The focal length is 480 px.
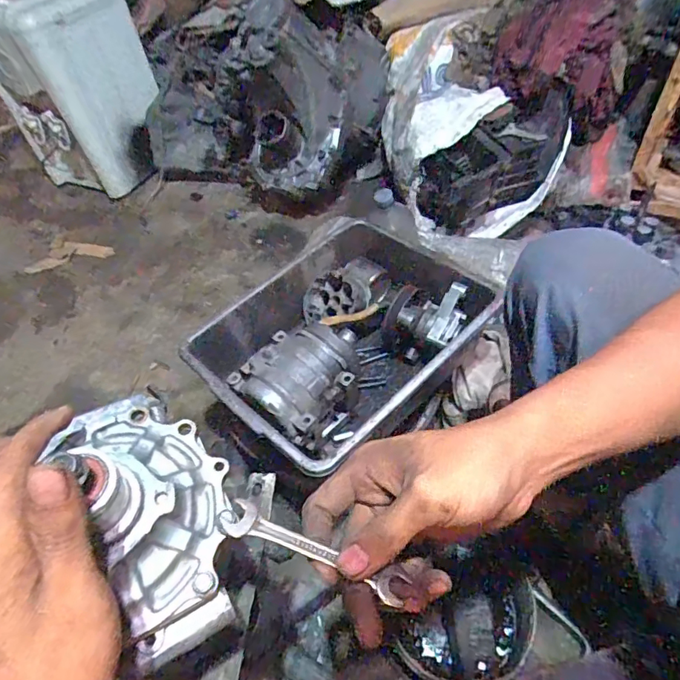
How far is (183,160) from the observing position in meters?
1.368

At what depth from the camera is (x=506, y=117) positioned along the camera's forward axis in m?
1.031

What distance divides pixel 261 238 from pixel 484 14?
0.714 m

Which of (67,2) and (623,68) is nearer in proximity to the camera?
(623,68)

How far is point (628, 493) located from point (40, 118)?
150.8cm

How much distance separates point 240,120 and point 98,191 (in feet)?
1.853

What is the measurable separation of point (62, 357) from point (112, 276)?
250 millimetres

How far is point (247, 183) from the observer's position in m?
1.321

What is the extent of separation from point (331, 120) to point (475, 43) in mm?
367

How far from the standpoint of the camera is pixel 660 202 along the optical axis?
3.530 ft

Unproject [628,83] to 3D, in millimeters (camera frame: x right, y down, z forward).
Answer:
(629, -559, 1050)

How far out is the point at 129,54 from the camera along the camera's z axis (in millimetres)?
1277

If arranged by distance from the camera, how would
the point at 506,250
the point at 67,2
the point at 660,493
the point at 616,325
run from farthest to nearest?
the point at 67,2, the point at 506,250, the point at 616,325, the point at 660,493

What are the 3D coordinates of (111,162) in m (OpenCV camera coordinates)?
(-0.639, -0.495, 1.342)

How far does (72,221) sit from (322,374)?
3.660ft

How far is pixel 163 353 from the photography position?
1049 millimetres

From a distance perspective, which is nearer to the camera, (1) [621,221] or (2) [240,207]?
(1) [621,221]

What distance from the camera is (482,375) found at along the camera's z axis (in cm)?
79.8

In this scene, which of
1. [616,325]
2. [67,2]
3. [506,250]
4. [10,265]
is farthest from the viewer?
[10,265]

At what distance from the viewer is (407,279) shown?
0.798m

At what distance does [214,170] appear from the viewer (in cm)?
134.3

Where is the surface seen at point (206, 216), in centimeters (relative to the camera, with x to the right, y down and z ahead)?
(-36.5, -33.9, 131.8)

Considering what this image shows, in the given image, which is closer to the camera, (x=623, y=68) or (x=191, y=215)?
(x=623, y=68)
